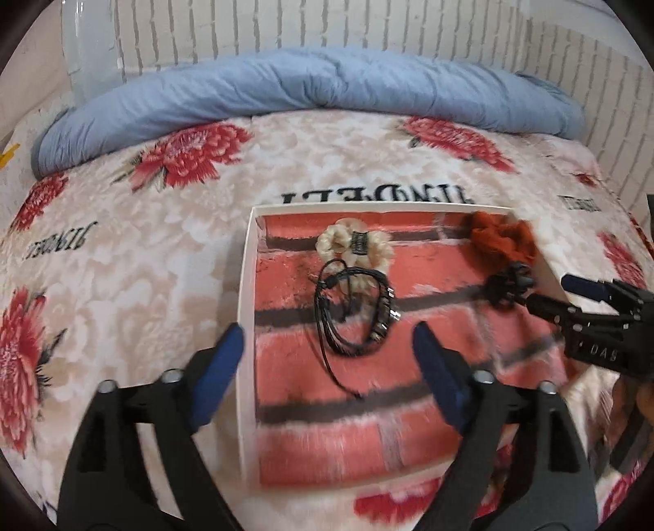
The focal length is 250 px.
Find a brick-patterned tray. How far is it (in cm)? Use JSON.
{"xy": [303, 434], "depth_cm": 14.2}
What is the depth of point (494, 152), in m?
0.464
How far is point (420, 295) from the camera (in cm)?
22.0
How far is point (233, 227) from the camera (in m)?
0.268
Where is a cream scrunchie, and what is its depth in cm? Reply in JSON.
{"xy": [334, 242], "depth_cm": 22.5}
